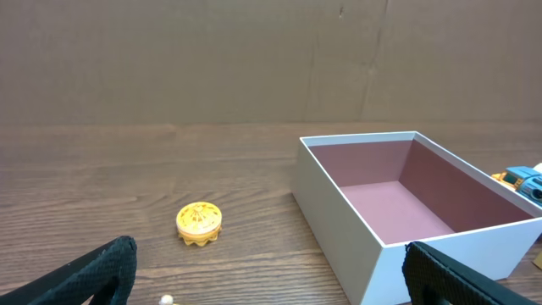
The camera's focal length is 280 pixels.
If the gripper moves left in the camera's view, relative to the blue-and-yellow toy truck is it heading toward it or away from it? Answer: away from it
If the wrist camera were aimed at the yellow round toy, which way should it pan to aim at the blue-and-yellow toy truck, right or left? Answer: right
